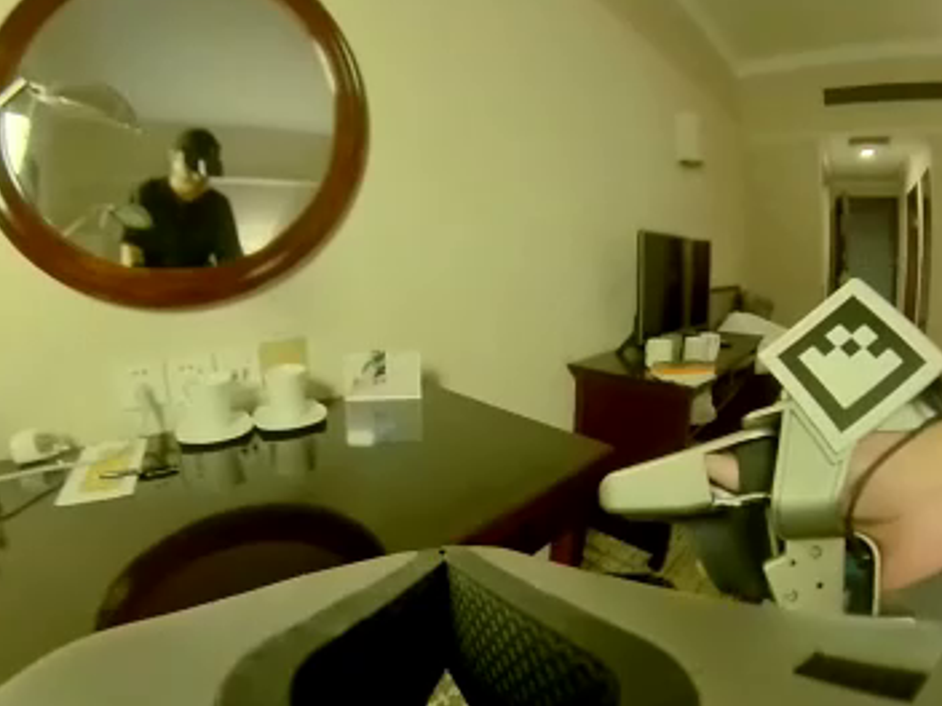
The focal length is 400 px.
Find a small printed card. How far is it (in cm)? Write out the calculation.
Position in the image: (381, 375)
Edges: (346, 375), (421, 375)
Span in the image = 421 - 346 = 75 px
Real span: about 16.8 cm
Depth = focal length * real span / span in the image = 400 * 16.8 / 75 = 89.6 cm
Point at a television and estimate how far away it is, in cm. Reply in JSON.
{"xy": [673, 266], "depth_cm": 152.3}
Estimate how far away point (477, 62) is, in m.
1.055
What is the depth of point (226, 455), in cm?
61.4
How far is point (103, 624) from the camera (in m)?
0.261
